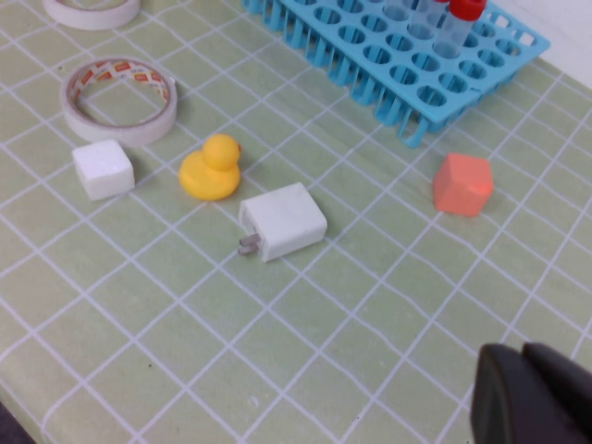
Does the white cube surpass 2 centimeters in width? Yes
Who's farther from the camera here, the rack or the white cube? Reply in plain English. Between the white cube and the rack, the one that lies farther from the camera is the rack.
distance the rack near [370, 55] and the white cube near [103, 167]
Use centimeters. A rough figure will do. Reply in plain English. The distance from the rack to the white cube is 27 centimeters.
